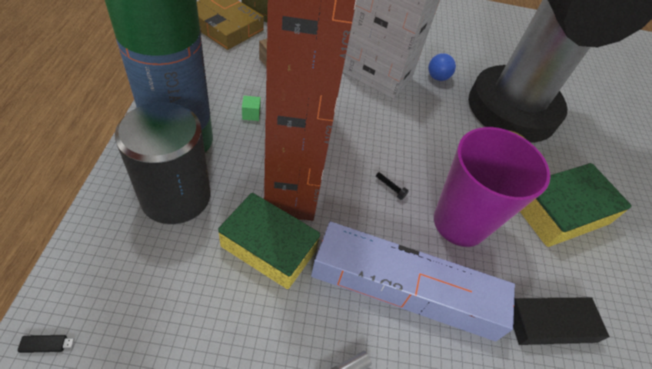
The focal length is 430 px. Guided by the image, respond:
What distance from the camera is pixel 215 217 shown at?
0.468 m

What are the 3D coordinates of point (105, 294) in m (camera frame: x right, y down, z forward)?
(-0.205, 0.102, 0.404)

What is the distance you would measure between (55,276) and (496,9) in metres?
0.810

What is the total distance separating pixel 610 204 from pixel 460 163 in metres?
0.223

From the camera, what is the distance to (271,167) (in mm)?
408

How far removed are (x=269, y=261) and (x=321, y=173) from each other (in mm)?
96

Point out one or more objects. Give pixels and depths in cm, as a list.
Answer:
- cup [497,171]: 47.1 cm
- box [228,21]: 63.6 cm
- ball [441,67]: 62.7 cm
- bolt [393,186]: 51.2 cm

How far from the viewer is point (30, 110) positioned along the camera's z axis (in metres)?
1.563

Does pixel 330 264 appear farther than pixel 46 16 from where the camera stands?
No

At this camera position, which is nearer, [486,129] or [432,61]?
[486,129]

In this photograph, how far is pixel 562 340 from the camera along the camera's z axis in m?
0.419

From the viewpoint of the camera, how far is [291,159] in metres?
0.398

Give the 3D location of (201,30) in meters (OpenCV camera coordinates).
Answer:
(-0.186, -0.231, 0.649)

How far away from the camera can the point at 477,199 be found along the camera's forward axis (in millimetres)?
407

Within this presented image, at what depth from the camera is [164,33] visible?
0.372 metres

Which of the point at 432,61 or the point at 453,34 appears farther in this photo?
the point at 453,34

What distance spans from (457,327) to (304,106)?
26.3cm

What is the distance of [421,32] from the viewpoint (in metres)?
0.559
